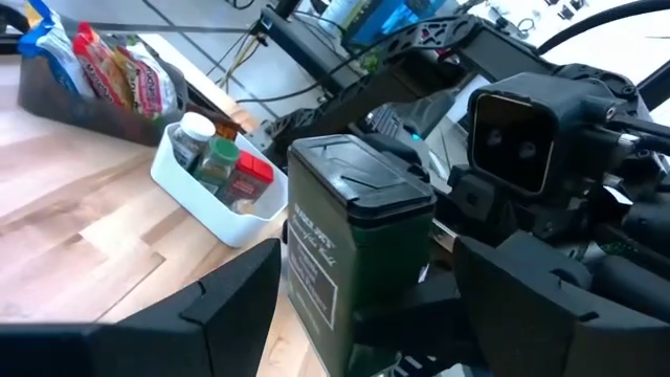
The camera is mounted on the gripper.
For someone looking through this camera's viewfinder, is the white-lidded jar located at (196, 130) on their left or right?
left
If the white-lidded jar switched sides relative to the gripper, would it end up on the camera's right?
yes
